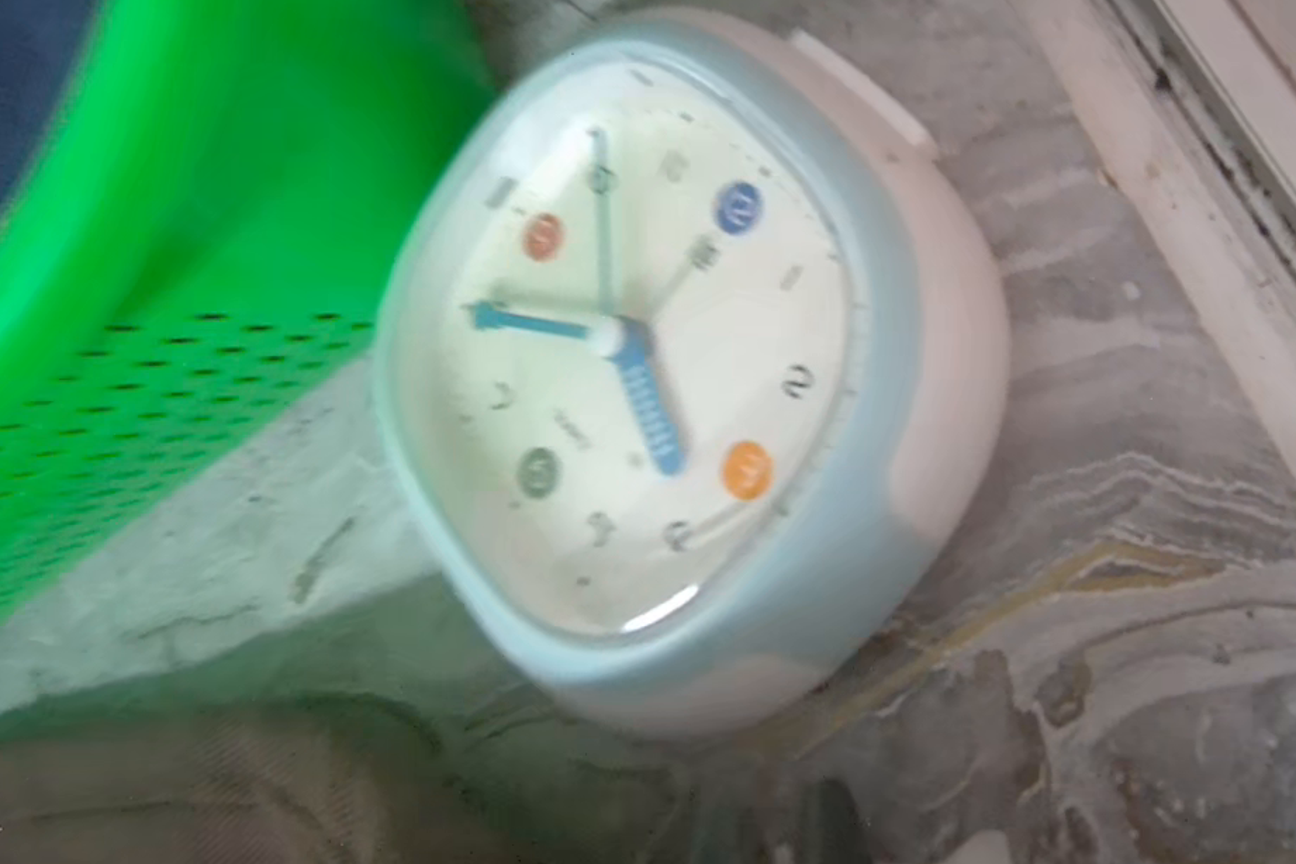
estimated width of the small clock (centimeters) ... 9.9
